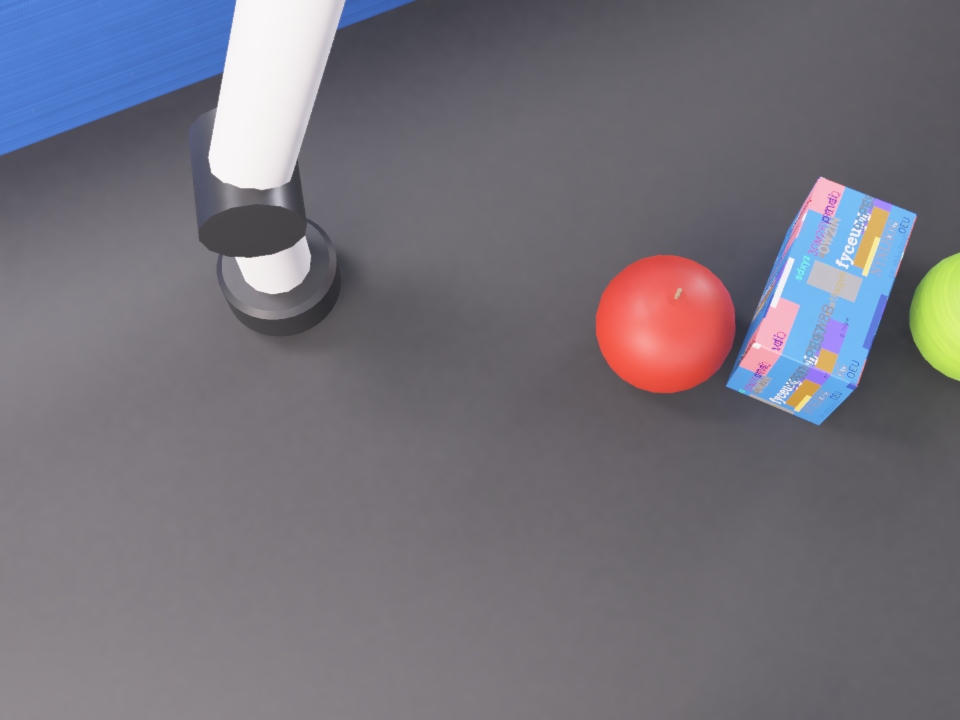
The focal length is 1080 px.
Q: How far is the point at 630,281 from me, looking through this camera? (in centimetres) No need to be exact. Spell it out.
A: sixty-four centimetres
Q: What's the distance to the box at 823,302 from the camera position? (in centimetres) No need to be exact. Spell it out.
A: sixty-three centimetres
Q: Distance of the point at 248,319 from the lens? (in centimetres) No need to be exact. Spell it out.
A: sixty-eight centimetres
